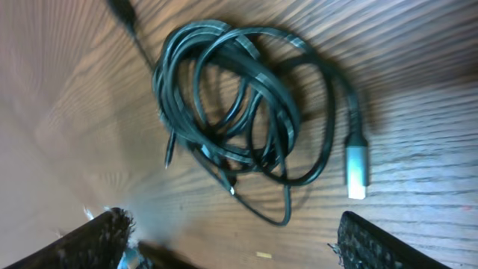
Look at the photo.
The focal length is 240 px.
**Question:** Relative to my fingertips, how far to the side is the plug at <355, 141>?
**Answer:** 53 millimeters to the right

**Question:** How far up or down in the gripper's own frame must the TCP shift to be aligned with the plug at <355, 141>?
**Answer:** 23 millimeters up

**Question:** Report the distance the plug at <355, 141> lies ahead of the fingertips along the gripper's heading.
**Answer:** 26 millimeters

